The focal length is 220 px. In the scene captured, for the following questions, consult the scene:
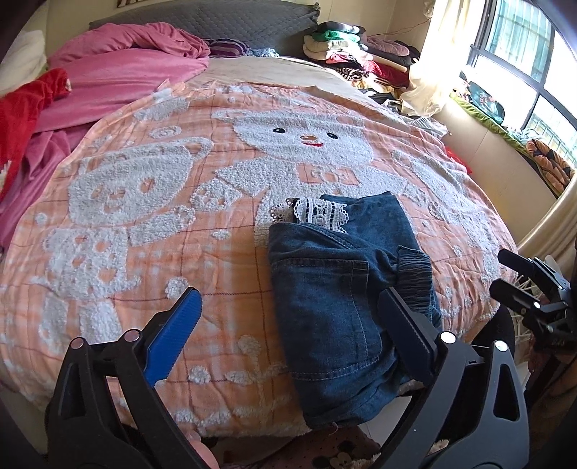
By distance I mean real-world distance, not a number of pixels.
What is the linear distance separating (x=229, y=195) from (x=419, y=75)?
2.04 m

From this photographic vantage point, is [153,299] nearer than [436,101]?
Yes

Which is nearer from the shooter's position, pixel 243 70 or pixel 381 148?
pixel 381 148

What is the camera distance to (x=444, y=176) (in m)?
0.43

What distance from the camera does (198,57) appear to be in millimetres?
778

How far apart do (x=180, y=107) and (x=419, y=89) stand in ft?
6.15

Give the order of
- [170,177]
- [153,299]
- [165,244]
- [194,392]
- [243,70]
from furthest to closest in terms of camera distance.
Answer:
[243,70]
[170,177]
[165,244]
[153,299]
[194,392]

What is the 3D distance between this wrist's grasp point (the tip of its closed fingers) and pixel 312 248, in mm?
58

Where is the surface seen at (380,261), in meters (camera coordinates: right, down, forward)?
(0.081, 0.028, 0.182)

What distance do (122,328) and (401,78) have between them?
86.97 inches

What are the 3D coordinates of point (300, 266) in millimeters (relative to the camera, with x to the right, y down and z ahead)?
(11, 30, 181)

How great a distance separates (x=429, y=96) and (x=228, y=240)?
6.469ft

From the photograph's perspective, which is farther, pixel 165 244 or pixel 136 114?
pixel 136 114

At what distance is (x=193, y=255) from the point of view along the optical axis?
0.21 metres

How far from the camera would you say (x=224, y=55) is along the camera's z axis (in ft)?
3.99

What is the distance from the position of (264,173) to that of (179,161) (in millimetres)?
134

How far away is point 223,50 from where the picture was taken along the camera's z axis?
1.21 meters

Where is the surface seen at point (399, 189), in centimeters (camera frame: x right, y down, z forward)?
(19.4, -7.0, 35.0)

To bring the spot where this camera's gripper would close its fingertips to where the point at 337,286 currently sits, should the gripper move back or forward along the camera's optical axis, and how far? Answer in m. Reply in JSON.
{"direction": "forward", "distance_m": 0.046}

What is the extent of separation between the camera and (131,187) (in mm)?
252

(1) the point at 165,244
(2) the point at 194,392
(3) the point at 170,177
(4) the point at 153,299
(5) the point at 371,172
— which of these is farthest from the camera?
(5) the point at 371,172

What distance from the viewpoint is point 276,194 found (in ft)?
0.94

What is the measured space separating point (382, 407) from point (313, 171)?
0.31 meters

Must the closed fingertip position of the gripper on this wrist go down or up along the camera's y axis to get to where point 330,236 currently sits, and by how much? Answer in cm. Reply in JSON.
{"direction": "up", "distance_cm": 2.9}

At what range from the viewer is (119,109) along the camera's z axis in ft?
1.27

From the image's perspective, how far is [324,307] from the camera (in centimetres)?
16.4

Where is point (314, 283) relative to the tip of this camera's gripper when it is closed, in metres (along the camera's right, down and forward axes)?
(0.021, 0.008, 0.043)
